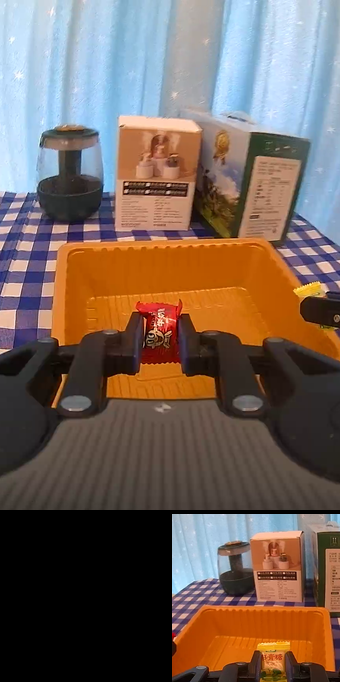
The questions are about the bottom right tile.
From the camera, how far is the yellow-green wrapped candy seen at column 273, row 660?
Looks like 127 mm.
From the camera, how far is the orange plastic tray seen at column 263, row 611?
Looks like 356 mm.
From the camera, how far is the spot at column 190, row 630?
Looks like 342 mm.
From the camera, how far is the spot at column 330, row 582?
Looks like 373 mm.
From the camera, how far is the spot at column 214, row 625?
Looks like 399 mm.
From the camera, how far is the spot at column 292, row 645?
Looks like 345 mm.
